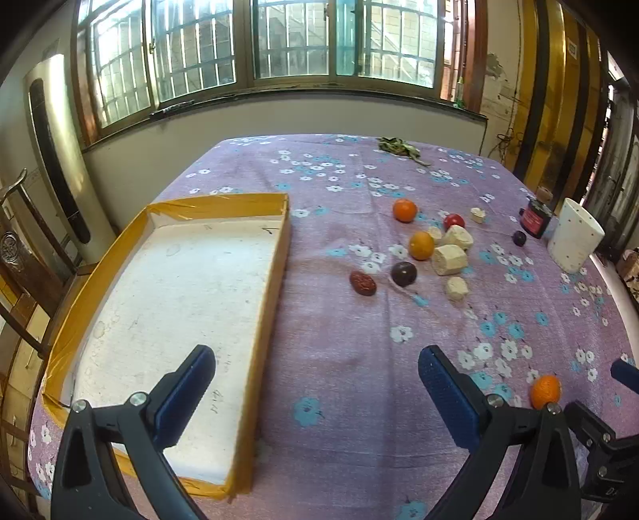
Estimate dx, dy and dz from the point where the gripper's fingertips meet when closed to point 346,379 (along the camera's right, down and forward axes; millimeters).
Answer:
(24, 47, 49)

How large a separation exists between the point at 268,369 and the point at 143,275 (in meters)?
0.21

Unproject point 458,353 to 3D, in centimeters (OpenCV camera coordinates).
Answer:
(12.8, 7.0, 18.7)

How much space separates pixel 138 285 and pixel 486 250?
0.46 meters

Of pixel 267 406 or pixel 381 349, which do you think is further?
pixel 381 349

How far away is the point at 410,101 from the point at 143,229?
1.33 meters

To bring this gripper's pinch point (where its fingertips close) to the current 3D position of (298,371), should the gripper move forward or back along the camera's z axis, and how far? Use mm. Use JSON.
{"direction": "forward", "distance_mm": 54}

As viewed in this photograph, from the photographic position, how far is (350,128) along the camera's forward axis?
1.14 m

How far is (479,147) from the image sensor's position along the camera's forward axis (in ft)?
3.62

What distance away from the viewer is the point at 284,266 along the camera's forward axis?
0.25 metres

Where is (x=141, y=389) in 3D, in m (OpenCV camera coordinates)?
(-0.156, 0.101, 0.161)

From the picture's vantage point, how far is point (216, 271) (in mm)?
260

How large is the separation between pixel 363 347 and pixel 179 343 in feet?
0.55

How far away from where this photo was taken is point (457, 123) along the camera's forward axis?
1.02m

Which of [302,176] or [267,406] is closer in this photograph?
[267,406]

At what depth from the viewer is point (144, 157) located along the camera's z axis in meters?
1.19

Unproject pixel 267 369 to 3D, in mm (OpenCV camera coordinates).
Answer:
(-39, 76, 185)

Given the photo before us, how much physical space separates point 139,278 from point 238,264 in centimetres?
13.7

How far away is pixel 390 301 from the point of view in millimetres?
231

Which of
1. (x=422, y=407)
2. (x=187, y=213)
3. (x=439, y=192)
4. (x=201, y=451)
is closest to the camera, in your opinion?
(x=201, y=451)

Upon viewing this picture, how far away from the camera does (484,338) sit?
0.19 metres

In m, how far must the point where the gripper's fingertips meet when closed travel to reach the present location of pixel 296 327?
0.09

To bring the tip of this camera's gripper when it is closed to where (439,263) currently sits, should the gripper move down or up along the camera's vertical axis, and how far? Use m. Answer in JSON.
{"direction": "up", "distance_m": 0.047}

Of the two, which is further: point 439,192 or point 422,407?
point 439,192

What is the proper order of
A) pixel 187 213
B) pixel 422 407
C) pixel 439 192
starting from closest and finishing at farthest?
1. pixel 422 407
2. pixel 187 213
3. pixel 439 192

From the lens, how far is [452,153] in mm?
582

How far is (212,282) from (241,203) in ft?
0.39
